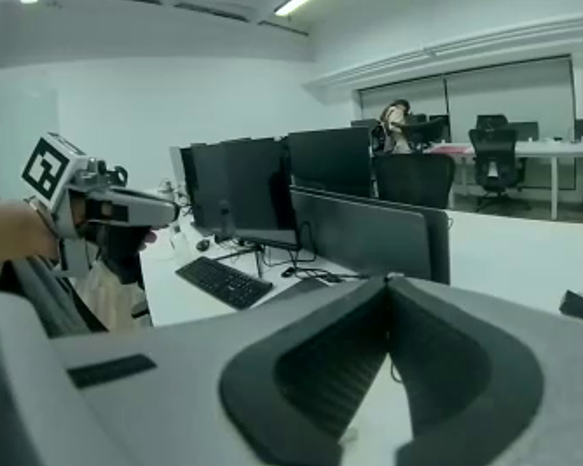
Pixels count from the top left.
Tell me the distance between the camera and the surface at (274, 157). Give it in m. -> ~0.8 meters
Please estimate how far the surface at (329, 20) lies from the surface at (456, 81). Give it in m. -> ~2.8 meters
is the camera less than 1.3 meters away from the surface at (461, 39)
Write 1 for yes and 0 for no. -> 0
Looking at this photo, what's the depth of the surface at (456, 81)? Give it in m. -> ~2.8 meters
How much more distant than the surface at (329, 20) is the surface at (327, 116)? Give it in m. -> ~1.2 meters
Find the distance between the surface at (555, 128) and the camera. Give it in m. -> ~1.9 meters
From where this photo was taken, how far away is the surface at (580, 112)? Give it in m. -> ~1.5 meters
